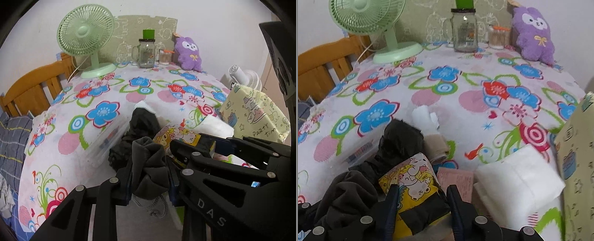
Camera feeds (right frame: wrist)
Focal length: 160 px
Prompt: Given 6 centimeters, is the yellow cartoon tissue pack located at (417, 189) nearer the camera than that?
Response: nope

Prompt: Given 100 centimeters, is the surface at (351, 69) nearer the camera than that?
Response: yep

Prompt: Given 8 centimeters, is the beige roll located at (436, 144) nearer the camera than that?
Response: nope

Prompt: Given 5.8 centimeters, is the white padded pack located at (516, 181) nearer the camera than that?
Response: nope

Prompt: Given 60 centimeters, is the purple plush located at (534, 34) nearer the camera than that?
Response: yep

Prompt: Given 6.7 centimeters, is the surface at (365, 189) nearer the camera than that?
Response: nope

